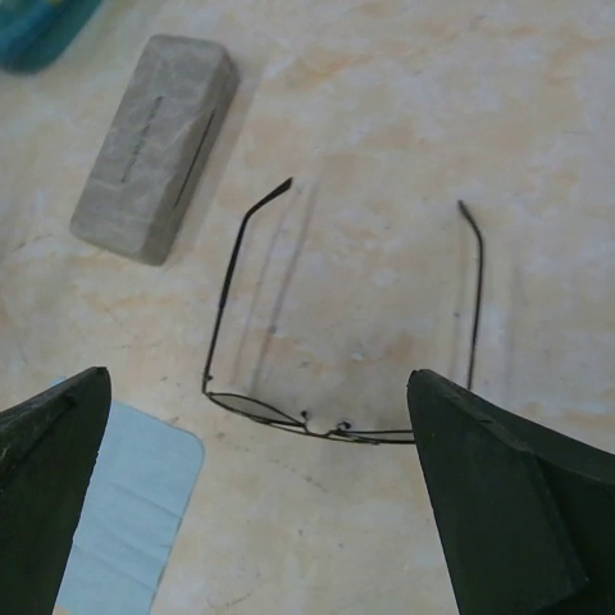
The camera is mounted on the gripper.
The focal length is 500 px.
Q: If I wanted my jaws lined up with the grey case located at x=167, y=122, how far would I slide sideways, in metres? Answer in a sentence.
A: To line the gripper up with the grey case located at x=167, y=122, it needs to move 0.066 meters to the left.
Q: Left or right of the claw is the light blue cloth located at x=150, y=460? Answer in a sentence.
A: The lateral correction needed for the light blue cloth located at x=150, y=460 is to the left.
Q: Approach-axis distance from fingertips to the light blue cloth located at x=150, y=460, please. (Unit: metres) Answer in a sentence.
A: The remaining forward travel before the fingers are even with the light blue cloth located at x=150, y=460 is 0.058 meters.
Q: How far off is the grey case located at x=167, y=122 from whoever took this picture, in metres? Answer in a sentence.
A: The range from the camera to the grey case located at x=167, y=122 is 0.340 meters.
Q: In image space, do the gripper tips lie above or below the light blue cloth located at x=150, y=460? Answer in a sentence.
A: The gripper tips appear above the light blue cloth located at x=150, y=460 in the 2D image.
